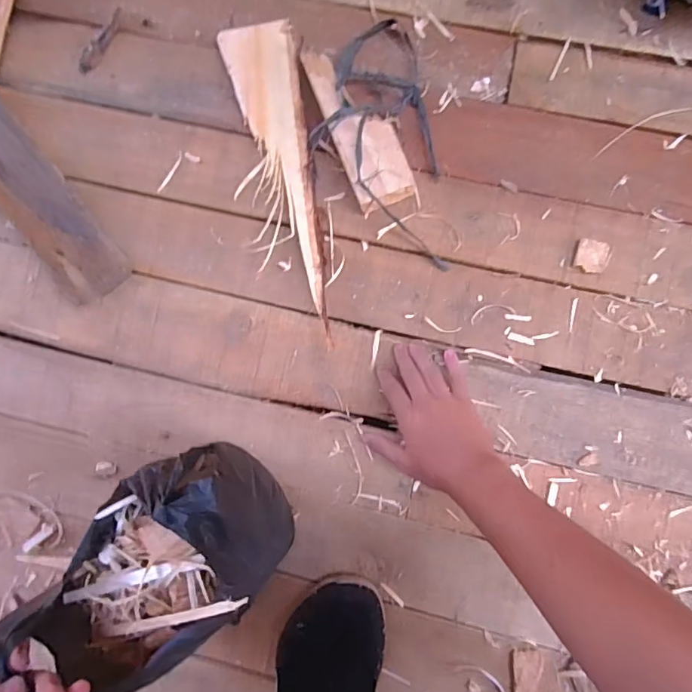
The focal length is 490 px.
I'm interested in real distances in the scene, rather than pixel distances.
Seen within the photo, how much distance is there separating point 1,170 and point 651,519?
30.92 inches

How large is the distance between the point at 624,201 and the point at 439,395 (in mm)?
281

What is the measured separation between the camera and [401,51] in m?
0.537

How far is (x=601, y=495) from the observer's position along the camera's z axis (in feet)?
1.611

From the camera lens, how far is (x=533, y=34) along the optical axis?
1.721 ft

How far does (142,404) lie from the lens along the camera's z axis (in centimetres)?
53.8

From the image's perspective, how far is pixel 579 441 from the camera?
0.492 meters

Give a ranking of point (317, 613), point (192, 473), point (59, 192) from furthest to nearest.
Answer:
point (59, 192) > point (317, 613) > point (192, 473)

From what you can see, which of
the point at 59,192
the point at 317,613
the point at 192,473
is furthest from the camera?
the point at 59,192

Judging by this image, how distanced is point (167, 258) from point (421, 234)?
0.283 metres

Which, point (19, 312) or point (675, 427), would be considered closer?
point (675, 427)

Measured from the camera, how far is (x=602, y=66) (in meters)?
0.511

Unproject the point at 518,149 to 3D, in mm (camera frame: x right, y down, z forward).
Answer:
(182, -208, 514)

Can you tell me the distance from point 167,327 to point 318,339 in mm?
169

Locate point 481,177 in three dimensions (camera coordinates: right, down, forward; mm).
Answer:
(144, -179, 518)

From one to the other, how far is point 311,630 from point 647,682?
29.9cm

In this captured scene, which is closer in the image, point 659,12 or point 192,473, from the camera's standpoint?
point 192,473

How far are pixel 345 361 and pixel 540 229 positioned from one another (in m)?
0.249

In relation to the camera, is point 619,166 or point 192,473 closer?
point 192,473

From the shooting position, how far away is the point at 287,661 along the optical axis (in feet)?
1.550

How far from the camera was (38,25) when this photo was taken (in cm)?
57.1

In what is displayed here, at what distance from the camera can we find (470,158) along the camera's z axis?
0.520 meters

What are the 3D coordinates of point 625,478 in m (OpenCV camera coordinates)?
(0.281, 0.133, 0.484)
